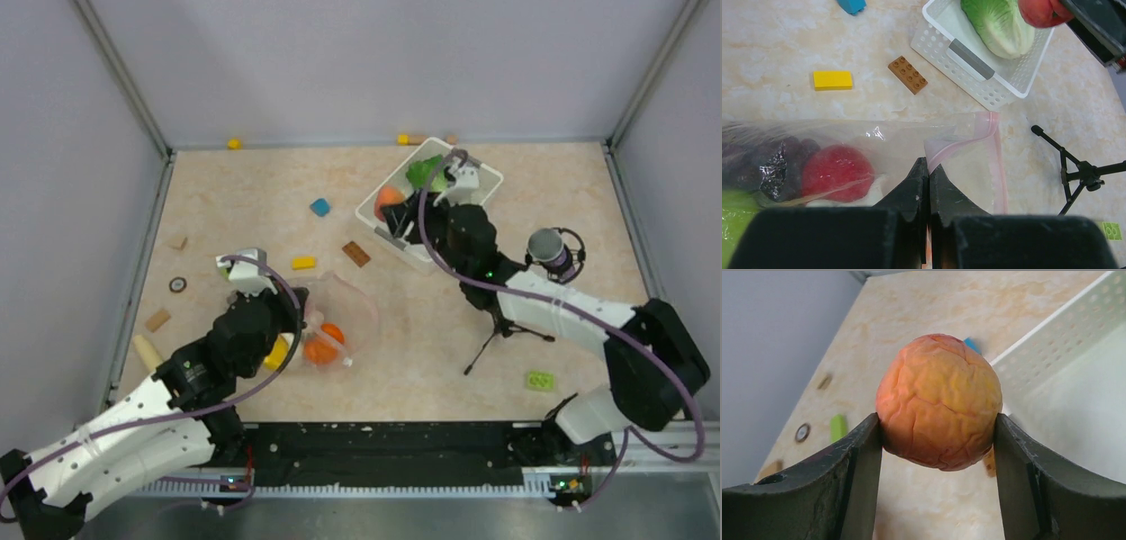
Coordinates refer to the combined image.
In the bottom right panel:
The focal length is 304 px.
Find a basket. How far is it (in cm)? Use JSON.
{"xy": [1086, 327], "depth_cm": 34.0}
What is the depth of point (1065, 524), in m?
0.06
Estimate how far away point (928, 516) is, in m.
0.37
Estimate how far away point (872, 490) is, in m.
0.11
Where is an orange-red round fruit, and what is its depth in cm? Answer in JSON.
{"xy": [938, 401], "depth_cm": 12.1}
